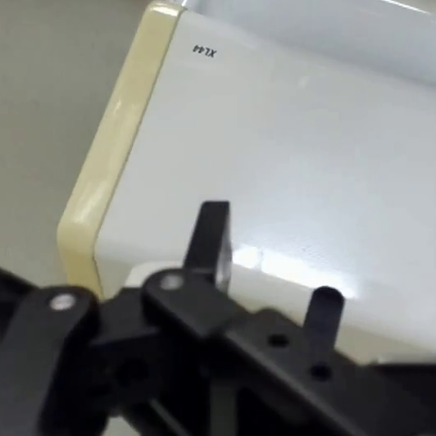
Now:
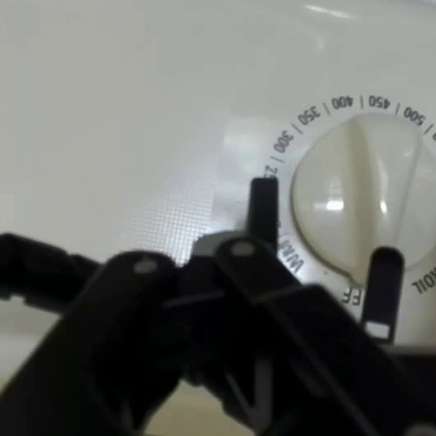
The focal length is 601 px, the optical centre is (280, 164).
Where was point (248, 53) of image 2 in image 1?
out of view
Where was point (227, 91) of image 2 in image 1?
out of view
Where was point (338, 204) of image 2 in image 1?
out of view
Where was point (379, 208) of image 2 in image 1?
out of view
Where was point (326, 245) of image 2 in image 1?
out of view
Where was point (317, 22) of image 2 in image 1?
out of view
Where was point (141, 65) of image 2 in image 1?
out of view
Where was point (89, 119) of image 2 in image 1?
out of view
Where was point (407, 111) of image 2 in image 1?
out of view
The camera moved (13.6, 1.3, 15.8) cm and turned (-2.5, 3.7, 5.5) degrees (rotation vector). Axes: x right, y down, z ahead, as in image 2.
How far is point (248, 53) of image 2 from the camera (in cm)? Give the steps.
Same point in image 1: out of view, so can't triangulate
Estimated depth ≈ 20.4 cm
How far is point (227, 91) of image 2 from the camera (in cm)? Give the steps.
Same point in image 1: out of view, so can't triangulate
Estimated depth ≈ 19.9 cm
